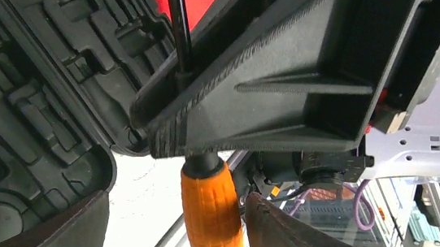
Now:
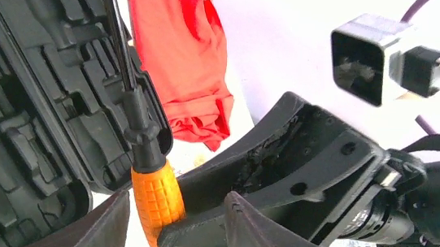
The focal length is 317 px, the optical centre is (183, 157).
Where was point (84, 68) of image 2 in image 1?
[92, 21]
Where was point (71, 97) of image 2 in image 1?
[83, 55]
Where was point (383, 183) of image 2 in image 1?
out of view
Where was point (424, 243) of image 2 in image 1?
out of view
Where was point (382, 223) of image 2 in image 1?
out of view
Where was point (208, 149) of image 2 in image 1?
hidden
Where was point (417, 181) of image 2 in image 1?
out of view
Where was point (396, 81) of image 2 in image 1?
out of view
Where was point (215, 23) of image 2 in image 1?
out of view
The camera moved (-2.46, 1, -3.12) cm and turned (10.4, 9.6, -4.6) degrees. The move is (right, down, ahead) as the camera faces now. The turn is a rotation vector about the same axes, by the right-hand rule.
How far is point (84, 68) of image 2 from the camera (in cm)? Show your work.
Same point in image 1: (92, 21)
Lens distortion: small
With the camera's turn undone = (92, 21) rotated by (-10.4, -9.6, 4.6) degrees = (48, 70)
Shift in x = 48 - 84 = -36 px
Pixels from centre = 48 - 183 = -135 px
Depth = (focal length * move right - pixels from centre * move ahead) / shift = (317 * (-2.46) - (-135) * (-3.12)) / (-36) = (-779.82 - 421.2) / (-36) = -1201.02 / (-36) = 33.4 cm
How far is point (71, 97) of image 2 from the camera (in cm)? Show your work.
Same point in image 1: (83, 55)
Lens distortion: small
With the camera's turn undone = (83, 55) rotated by (-10.4, -9.6, 4.6) degrees = (33, 101)
Shift in x = 33 - 71 = -38 px
Pixels from centre = 33 - 183 = -150 px
Depth = (focal length * move right - pixels from centre * move ahead) / shift = (317 * (-2.46) - (-150) * (-3.12)) / (-38) = (-779.82 - 468) / (-38) = -1247.82 / (-38) = 32.8 cm
